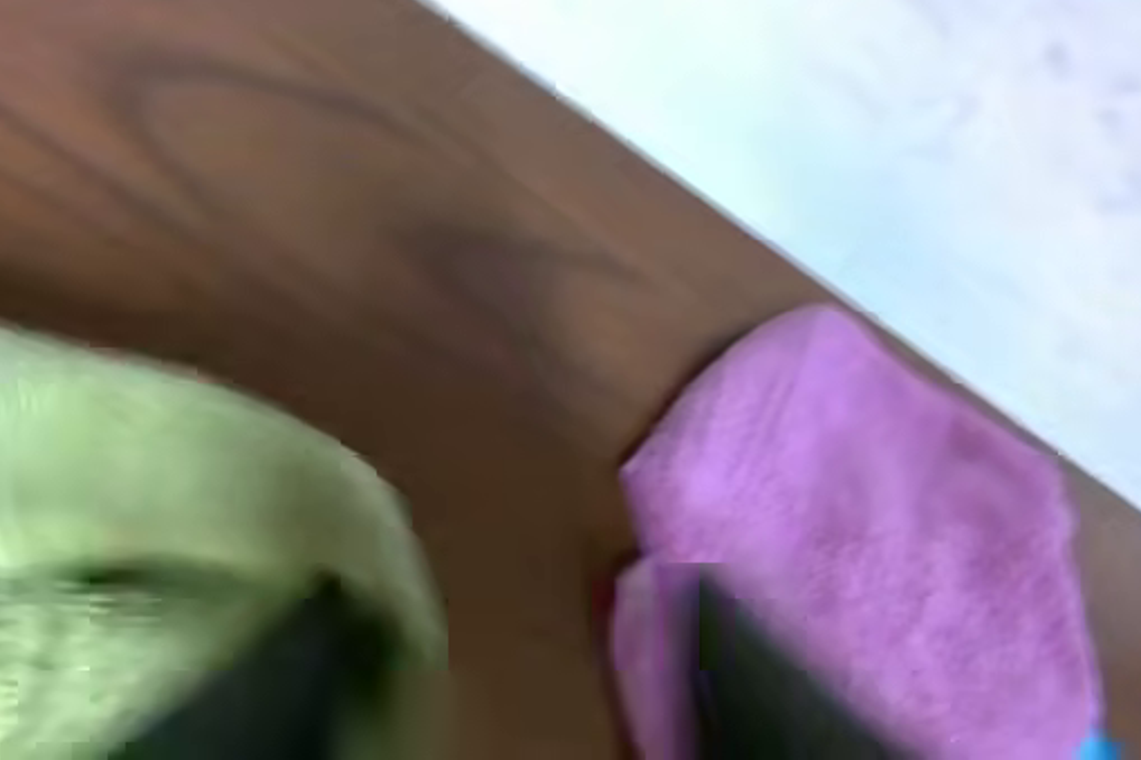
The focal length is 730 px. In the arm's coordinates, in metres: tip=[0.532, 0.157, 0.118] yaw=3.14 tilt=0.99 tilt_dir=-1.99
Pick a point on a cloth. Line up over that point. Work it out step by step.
Cloth: at (866, 510)
Going straight down, the gripper lands at: (264, 656)
Gap right in the picture ≈ 0.235 m
Gap up in the picture ≈ 0.064 m
Picture right, in the arm's axes = (cos(yaw), sin(yaw)) = (cos(3.14), sin(3.14)) = (-1.000, 0.002)
Picture up, in the arm's axes = (-sin(yaw), cos(yaw)) = (-0.002, -1.000)
Move = gap right · picture right + gap up · picture up = 0.235 · (-1.000, 0.002) + 0.064 · (-0.002, -1.000) = (-0.235, -0.064) m
Goal = tip + move = (0.532, 0.157) + (-0.235, -0.064) = (0.297, 0.093) m
Distance to move = √((-0.235)² + (-0.064)²) = 0.244 m
Lined up to begin with (within 0.02 m)? 0.244 ≥ 0.02, so no
